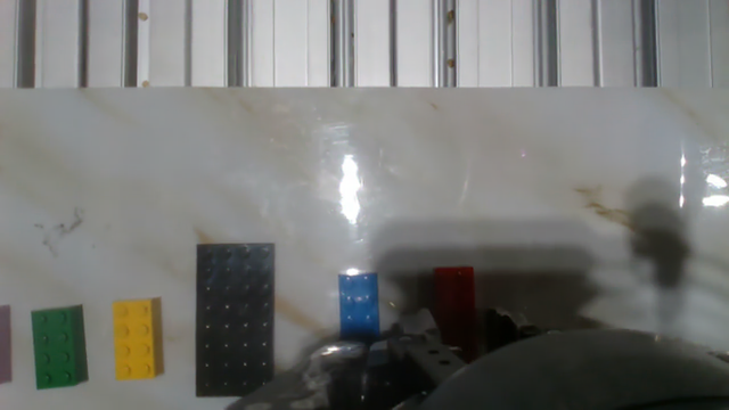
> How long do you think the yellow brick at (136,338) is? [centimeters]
Around 3.2 cm.
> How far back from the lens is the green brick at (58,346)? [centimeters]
Around 21.1 cm.
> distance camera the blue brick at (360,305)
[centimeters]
Around 21.7 cm.
